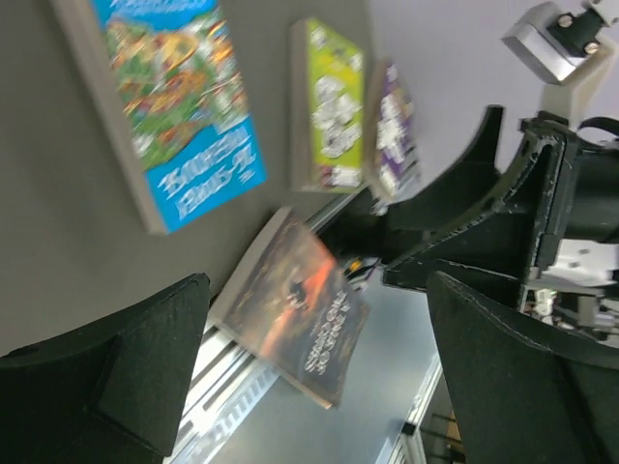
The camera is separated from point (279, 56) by 16.9 inches.
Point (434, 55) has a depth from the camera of 25.8 inches.
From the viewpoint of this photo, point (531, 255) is 7.7 inches away.
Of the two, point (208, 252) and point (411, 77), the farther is point (411, 77).
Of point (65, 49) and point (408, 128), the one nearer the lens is point (65, 49).
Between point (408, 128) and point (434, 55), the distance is 5.1 inches.
